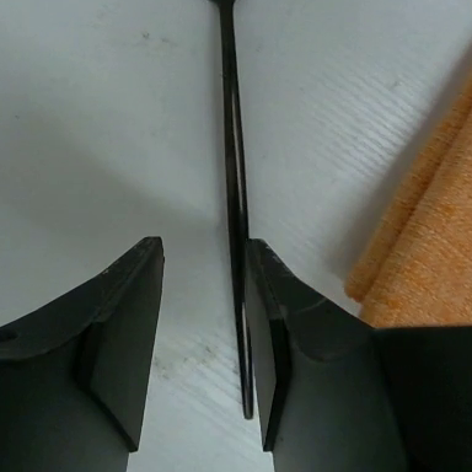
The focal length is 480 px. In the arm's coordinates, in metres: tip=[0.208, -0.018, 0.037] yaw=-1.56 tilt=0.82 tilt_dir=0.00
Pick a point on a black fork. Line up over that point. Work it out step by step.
Black fork: at (229, 79)
Going straight down, the gripper lands at: (212, 235)
Offset right in the picture ≈ 0.007 m
Offset up in the picture ≈ 0.055 m
Picture right, in the arm's axes = (cos(yaw), sin(yaw)) = (cos(-1.56), sin(-1.56)) = (0.011, -1.000)
Picture up, in the arm's axes = (-sin(yaw), cos(yaw)) = (1.000, 0.011)
Move = offset right × picture right + offset up × picture up = 0.007 × (0.011, -1.000) + 0.055 × (1.000, 0.011) = (0.055, -0.006) m
New position = tip + move = (0.208, -0.018) + (0.055, -0.006) = (0.263, -0.024) m
Length of the move = √(0.055² + (-0.006)²) = 0.055 m
Lined up to begin with (within 0.02 m)? 0.055 ≥ 0.02, so no
